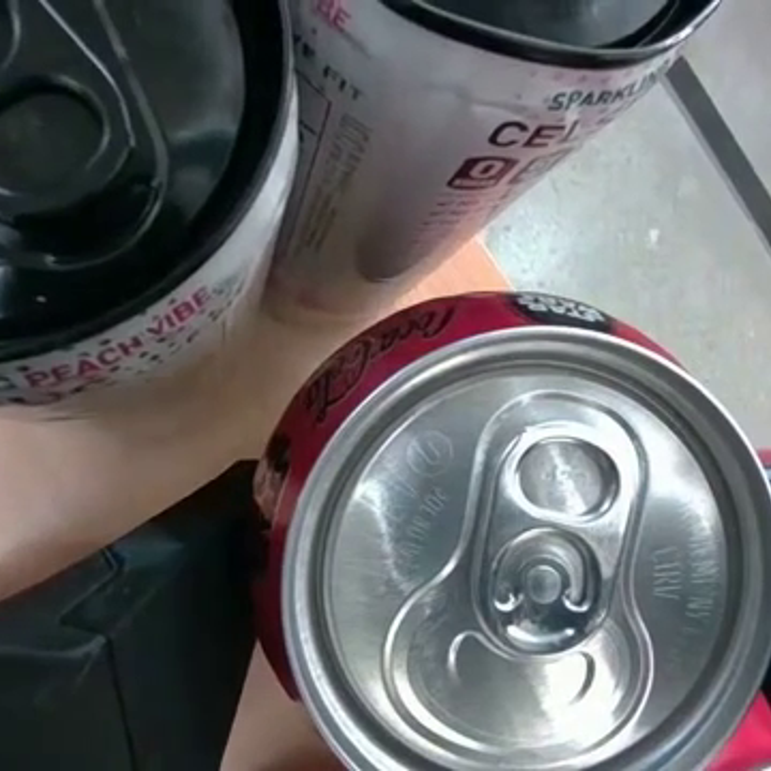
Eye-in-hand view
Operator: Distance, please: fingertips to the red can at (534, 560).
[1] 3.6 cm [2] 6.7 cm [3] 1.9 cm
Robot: [1] 3.6 cm
